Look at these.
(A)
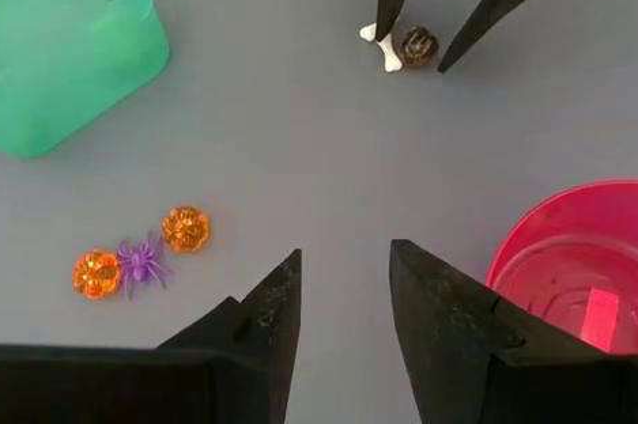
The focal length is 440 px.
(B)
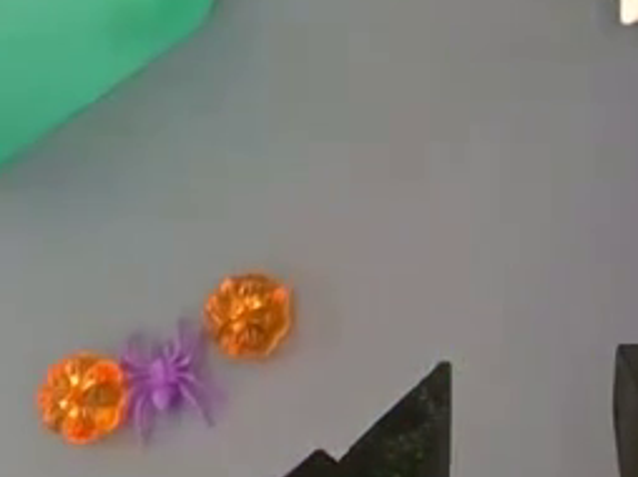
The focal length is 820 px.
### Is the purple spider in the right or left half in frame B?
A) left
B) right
A

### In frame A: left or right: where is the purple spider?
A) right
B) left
B

